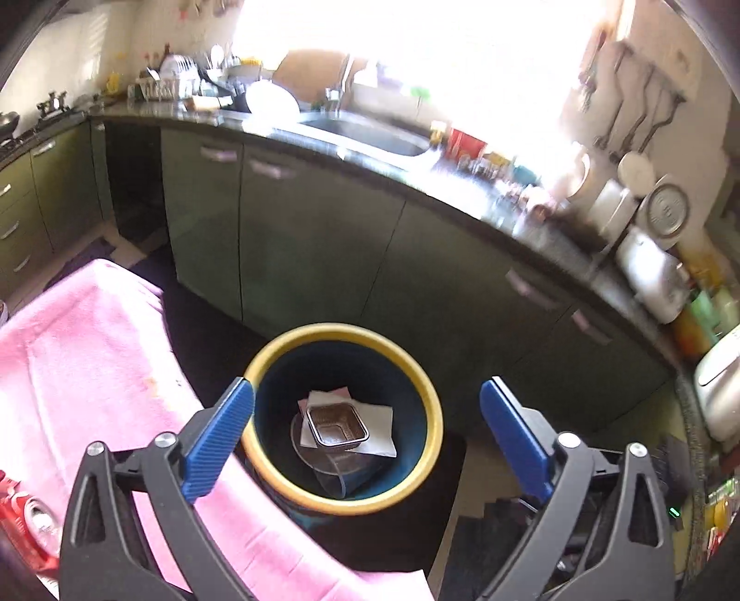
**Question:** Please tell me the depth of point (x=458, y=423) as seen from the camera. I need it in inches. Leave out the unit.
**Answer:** 34.8

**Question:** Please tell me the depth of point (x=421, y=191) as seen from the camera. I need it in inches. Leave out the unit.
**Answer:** 19.0

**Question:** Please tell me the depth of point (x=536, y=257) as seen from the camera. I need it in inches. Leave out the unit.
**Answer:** 18.3

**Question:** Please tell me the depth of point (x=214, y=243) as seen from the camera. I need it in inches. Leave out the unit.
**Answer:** 31.7

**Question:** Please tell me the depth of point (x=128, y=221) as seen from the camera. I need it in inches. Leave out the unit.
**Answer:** 41.3

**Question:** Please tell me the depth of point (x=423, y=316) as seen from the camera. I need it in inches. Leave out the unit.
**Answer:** 26.0

